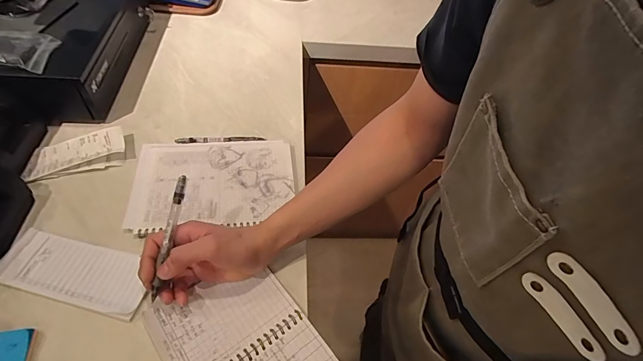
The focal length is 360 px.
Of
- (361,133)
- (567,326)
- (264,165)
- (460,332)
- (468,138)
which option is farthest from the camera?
(264,165)

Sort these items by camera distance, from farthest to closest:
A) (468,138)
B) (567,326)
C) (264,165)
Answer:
(264,165), (468,138), (567,326)

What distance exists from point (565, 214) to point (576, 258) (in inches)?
1.25

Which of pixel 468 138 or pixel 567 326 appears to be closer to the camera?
pixel 567 326

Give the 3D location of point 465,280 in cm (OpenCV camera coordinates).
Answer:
(13.4, 9.3, 33.6)

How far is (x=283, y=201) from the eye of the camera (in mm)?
509

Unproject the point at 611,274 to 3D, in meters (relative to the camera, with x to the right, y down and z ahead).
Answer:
(0.161, 0.053, 0.201)

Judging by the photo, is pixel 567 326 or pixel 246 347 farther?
pixel 246 347

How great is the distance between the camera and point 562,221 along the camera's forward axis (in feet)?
0.693

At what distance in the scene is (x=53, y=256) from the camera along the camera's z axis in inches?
17.14

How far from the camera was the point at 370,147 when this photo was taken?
426 millimetres

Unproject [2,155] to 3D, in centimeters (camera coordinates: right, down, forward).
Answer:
(-41.9, -3.3, 47.6)

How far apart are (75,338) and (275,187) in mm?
286

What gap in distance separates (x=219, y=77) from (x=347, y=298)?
100.4 centimetres

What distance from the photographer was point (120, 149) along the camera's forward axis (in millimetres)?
531

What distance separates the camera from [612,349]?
0.714 feet

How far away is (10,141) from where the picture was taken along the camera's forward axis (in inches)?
19.61

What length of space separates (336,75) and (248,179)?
0.449 m

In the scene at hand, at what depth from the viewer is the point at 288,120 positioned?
0.614 meters

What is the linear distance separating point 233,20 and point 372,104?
0.390 m

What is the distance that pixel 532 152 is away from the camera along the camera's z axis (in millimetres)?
231

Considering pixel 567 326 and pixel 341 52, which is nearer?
pixel 567 326

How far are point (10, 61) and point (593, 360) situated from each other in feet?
2.325
